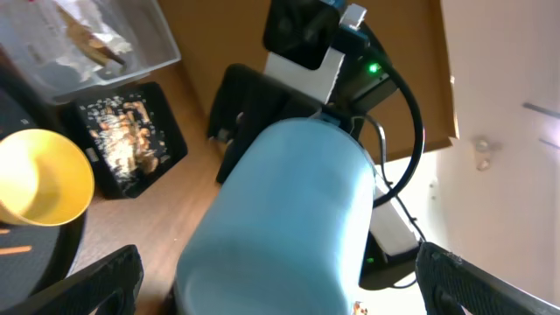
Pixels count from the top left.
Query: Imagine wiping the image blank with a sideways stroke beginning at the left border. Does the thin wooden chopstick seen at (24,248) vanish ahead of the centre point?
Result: yes
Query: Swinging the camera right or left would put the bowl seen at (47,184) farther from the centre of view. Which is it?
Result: right
